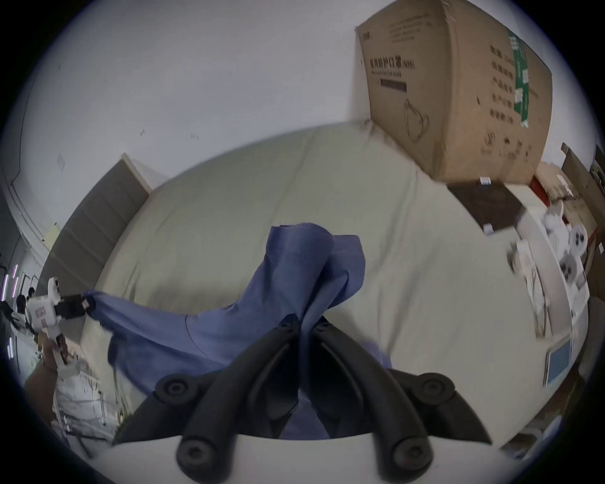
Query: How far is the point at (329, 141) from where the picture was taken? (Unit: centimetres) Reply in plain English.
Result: The point at (329, 141) is at a depth of 59 centimetres.
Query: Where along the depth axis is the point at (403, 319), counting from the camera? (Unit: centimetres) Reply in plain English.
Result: From where the picture was taken, the point at (403, 319) is about 20 centimetres away.
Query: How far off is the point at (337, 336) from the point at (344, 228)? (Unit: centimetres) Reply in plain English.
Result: The distance separating the point at (344, 228) and the point at (337, 336) is roughly 26 centimetres.
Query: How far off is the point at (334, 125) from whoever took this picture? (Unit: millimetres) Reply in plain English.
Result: The depth of the point at (334, 125) is 722 millimetres.
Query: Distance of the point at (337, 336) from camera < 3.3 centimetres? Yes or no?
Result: No.
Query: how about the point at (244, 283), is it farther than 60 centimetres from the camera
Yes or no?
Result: No.
